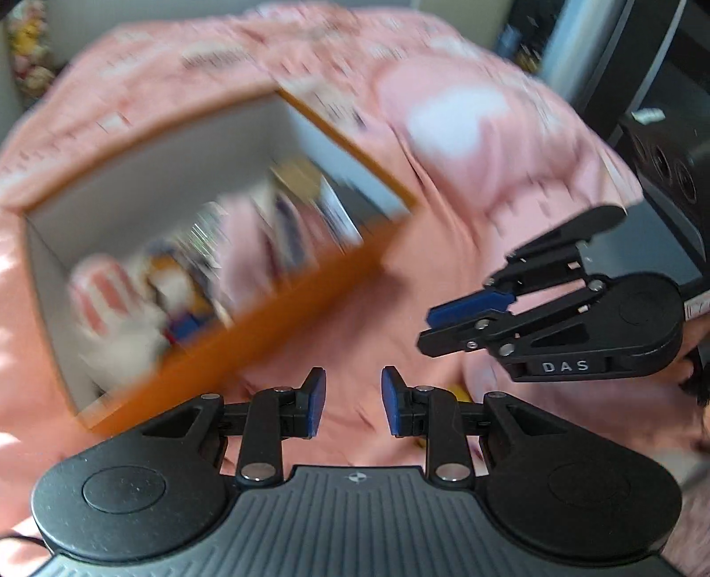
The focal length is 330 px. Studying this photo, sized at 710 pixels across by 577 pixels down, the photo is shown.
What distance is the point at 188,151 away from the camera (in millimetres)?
290

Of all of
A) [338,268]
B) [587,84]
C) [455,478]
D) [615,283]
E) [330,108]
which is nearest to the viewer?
[455,478]

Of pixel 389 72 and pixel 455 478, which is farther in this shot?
pixel 389 72

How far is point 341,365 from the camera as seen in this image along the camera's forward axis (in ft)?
0.936

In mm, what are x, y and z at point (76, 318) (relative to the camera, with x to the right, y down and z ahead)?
(-185, 14, 161)

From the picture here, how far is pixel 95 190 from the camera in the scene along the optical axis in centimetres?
22.9

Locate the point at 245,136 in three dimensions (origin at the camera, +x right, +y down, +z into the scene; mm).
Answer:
(-128, -184, 333)

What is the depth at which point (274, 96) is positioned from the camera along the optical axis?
0.303m

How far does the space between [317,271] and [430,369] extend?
5.77 inches

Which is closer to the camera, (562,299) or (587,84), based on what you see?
(562,299)

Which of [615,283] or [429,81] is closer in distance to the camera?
[615,283]

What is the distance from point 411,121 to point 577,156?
229mm

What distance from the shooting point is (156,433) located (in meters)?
0.069

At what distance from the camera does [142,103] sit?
16.82 inches

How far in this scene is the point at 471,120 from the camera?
340mm

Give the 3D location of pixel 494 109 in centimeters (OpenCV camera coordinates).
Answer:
(16.6, -22.7, 32.9)

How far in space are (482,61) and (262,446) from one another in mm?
1161

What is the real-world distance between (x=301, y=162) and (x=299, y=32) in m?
0.657

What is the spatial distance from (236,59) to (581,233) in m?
0.740

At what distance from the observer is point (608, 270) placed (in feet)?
0.361

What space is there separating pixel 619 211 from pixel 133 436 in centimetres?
22.5

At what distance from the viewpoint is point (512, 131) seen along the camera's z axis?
318mm

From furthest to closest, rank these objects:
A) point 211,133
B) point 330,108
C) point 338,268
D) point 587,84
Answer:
point 587,84 → point 330,108 → point 211,133 → point 338,268
